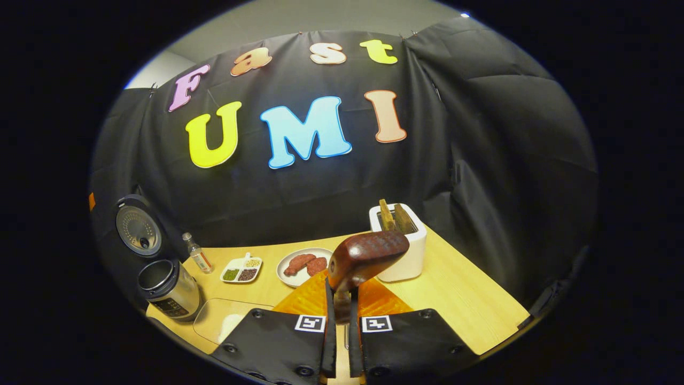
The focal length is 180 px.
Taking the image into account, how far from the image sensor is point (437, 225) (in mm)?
804

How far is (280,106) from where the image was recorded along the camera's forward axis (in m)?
0.653

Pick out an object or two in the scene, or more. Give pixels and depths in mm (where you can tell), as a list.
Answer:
- wooden spoon [366, 256]: 71 mm
- wooden table [459, 300]: 247 mm
- clear tray [225, 317]
- rice cooker [168, 289]
- white chopstick holder [407, 265]: 353 mm
- small bottle [198, 254]

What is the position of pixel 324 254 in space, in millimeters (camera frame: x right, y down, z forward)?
(-63, 229, 562)

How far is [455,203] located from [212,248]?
4.249 feet

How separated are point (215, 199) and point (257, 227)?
10.64 inches

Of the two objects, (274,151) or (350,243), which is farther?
(274,151)

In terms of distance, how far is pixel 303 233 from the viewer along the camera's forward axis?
791 mm

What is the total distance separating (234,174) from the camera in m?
0.677

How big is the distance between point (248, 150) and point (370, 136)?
0.564 metres

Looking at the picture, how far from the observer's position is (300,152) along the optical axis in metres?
0.717

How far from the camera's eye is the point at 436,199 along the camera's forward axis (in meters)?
0.821

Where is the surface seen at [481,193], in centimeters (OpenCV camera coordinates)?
(64.0, -1.0, 60.4)

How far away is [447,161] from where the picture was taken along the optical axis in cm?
76.4

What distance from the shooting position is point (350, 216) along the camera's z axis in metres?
0.810

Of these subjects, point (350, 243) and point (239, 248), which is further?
point (239, 248)

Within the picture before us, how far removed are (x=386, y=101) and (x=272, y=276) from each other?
97.7 cm

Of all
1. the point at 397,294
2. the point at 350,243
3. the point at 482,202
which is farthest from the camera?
the point at 482,202
